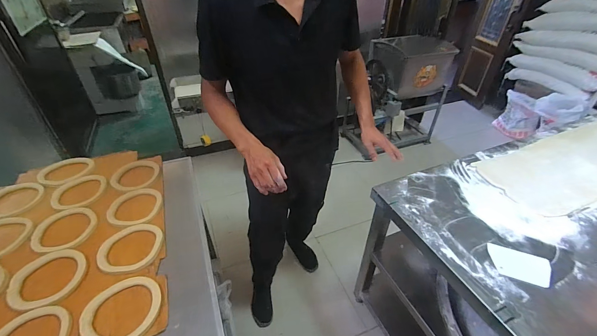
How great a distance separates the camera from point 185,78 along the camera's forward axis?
80.08 inches

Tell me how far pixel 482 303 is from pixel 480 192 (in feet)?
1.508

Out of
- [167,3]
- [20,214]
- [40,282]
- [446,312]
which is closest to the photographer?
[40,282]

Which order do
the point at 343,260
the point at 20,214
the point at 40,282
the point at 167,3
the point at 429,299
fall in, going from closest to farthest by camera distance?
the point at 40,282 → the point at 20,214 → the point at 429,299 → the point at 343,260 → the point at 167,3

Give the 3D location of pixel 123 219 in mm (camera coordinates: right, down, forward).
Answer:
(-549, 161, 887)

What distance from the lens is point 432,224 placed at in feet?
3.015

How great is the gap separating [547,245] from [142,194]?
4.256 feet

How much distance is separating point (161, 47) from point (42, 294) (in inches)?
77.90

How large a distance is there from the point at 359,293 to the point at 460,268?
2.589 ft

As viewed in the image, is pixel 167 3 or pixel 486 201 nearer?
pixel 486 201

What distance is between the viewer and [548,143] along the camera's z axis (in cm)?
129.9

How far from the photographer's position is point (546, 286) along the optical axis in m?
0.752

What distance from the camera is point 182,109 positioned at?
1718 millimetres

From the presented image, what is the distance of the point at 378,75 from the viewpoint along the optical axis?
244.2 cm

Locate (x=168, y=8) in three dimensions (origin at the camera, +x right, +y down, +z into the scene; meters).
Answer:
(-0.947, -1.158, 2.058)

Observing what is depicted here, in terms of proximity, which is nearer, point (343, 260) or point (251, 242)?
point (251, 242)

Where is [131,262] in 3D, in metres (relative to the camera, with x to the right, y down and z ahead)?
(-0.455, 0.256, 0.771)

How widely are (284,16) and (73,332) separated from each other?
89.6cm

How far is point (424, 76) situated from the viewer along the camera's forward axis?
2307 millimetres

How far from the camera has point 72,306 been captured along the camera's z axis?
669mm

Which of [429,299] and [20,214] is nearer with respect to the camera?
[20,214]

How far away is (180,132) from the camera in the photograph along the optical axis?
2543 millimetres

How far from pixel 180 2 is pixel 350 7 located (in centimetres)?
173.8
